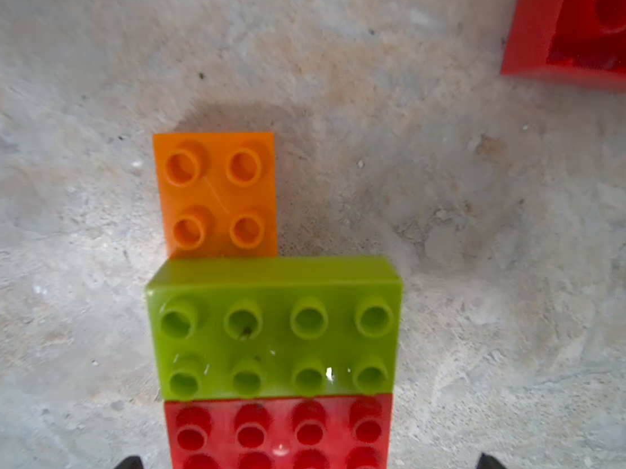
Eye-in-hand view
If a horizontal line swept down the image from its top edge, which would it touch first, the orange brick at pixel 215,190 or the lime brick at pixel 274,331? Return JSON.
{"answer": "the orange brick"}
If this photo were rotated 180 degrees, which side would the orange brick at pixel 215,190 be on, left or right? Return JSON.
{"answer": "right"}
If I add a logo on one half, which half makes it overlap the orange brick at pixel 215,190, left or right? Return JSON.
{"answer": "left"}
